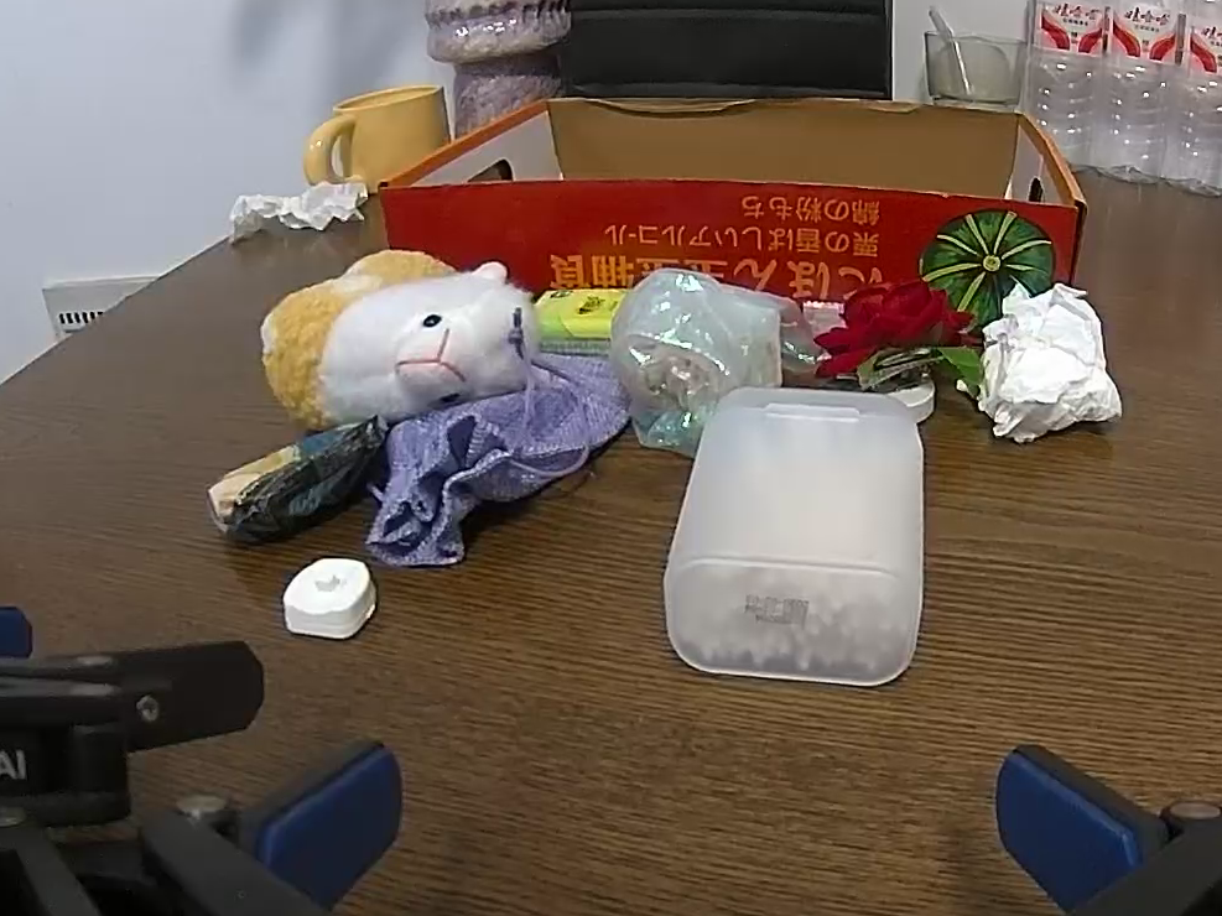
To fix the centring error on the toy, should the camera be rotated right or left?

Left.

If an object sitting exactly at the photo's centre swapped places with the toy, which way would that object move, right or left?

Left.

